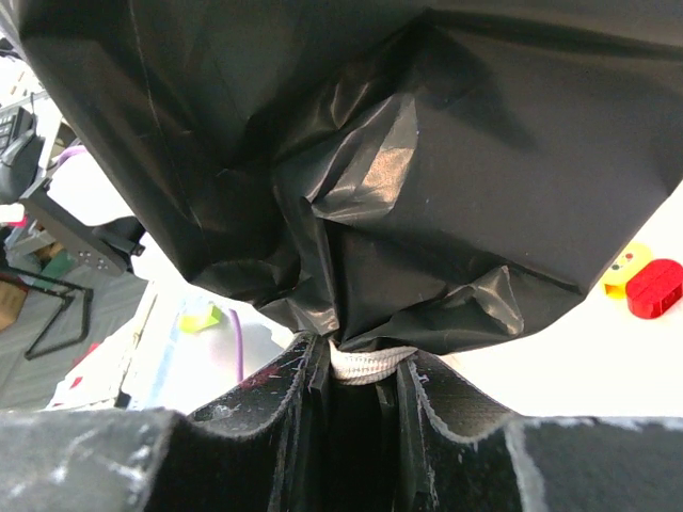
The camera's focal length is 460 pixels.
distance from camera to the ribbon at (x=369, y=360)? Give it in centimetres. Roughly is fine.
10cm
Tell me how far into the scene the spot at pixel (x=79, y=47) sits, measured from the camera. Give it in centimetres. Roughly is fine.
7cm
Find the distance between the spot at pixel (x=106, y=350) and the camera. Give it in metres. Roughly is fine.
0.96m
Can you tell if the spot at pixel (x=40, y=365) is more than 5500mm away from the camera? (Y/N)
N
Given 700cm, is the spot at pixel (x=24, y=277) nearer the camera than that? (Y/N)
Y
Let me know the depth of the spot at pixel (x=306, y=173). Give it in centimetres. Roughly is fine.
7cm
